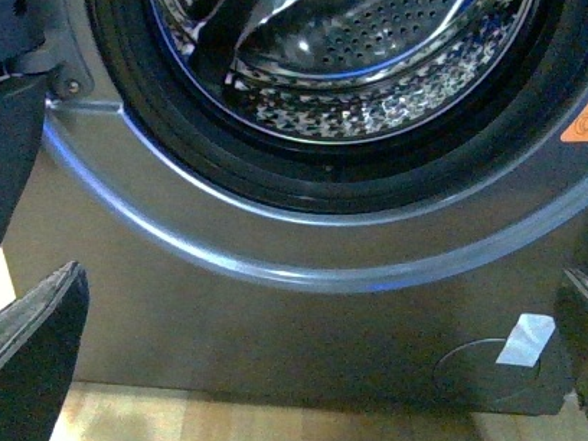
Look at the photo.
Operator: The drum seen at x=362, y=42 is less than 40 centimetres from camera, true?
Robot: Nope.
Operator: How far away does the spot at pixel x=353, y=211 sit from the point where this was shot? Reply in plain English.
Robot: The camera is separated from the spot at pixel x=353, y=211 by 53.1 centimetres.
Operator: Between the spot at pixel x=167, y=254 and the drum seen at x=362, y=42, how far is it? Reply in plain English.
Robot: The drum seen at x=362, y=42 and the spot at pixel x=167, y=254 sit about 49.2 centimetres from each other.
